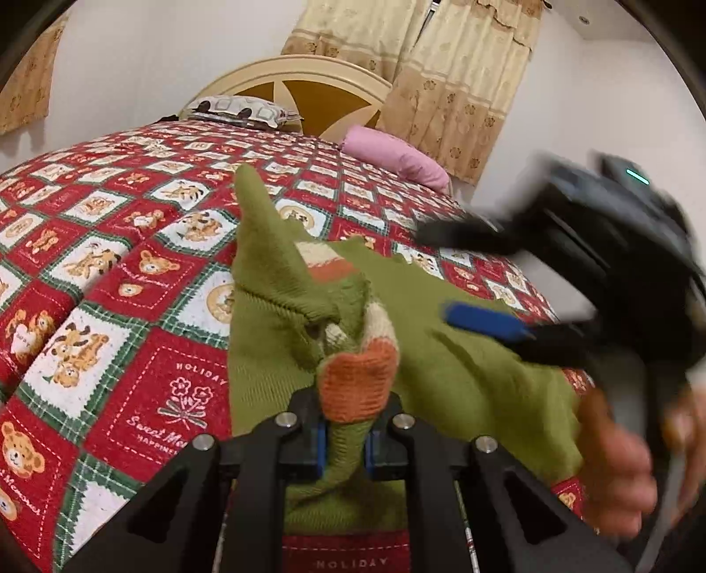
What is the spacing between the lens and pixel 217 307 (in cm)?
17.8

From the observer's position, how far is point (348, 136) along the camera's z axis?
1.03m

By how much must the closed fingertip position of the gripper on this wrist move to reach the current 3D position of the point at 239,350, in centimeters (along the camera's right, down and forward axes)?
(-5.7, -0.8, 0.8)

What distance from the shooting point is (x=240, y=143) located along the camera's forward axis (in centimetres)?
67.5

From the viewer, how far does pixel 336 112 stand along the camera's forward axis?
1.31 m

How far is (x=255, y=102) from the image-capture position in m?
1.03

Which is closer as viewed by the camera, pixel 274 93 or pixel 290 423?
pixel 290 423

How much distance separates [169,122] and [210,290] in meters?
1.25

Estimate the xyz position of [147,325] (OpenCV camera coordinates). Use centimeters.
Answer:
(-12.9, 1.6, 14.3)

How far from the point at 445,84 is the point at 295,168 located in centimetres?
135.1

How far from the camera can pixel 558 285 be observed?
1285 millimetres

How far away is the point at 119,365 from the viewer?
0.11 meters

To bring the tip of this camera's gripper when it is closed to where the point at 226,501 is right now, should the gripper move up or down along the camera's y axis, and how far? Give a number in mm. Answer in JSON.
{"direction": "down", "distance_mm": 23}

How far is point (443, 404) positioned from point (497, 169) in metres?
1.96

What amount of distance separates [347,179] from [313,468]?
0.69 m

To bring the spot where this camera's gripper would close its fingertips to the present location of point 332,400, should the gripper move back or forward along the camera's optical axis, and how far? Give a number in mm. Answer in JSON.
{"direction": "back", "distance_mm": 48}

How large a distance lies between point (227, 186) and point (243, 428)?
0.38 m

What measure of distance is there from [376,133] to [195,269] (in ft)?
4.28

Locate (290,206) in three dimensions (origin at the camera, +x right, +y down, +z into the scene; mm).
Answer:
(-75, -131, 353)

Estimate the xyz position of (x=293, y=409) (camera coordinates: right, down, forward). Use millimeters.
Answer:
(-17, 37, 87)

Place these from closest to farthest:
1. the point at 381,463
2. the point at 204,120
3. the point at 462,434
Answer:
the point at 381,463
the point at 462,434
the point at 204,120

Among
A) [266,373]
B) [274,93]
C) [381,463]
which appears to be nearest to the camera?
[381,463]

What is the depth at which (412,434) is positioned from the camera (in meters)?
0.07

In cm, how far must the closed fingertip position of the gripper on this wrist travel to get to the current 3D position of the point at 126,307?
15.7

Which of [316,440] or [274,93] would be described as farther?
[274,93]

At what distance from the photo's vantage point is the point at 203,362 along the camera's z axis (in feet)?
0.46

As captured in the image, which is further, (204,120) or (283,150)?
(204,120)
